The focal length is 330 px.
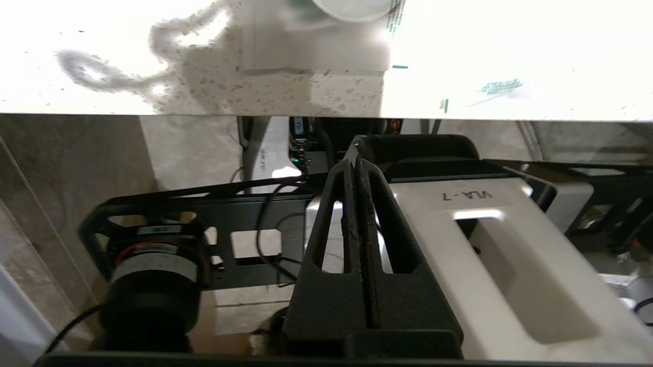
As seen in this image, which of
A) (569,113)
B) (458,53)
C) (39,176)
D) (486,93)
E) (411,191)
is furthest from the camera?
(39,176)

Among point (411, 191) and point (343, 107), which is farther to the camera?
point (411, 191)

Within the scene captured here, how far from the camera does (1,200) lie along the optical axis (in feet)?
1.675

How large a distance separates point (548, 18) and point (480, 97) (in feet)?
0.190

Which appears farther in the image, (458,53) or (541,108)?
(541,108)

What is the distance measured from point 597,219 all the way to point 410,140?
0.993 ft

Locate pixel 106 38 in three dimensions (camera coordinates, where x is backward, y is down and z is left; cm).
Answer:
(-17.1, -7.7, 11.6)

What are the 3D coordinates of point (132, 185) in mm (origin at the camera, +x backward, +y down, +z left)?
(-1005, -4, 599)

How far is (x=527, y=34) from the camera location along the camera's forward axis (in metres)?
0.207

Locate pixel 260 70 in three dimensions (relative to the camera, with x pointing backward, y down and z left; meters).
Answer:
(-0.195, -0.069, 0.040)

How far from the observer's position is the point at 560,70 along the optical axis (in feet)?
0.760

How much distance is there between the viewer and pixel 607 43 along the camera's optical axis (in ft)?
0.737

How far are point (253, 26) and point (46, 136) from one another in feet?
2.170

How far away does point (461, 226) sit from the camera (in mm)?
386

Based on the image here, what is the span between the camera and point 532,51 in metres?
0.216

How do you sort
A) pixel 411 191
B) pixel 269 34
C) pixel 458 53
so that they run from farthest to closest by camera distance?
pixel 411 191, pixel 458 53, pixel 269 34

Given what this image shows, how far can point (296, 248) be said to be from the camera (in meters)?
0.404

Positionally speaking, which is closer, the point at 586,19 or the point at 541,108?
the point at 586,19

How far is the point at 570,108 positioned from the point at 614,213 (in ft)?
1.100

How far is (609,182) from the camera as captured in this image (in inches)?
17.19

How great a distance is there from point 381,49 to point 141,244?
0.289 meters

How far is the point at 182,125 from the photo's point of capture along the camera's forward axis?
3.645ft

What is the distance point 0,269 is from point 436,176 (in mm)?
741
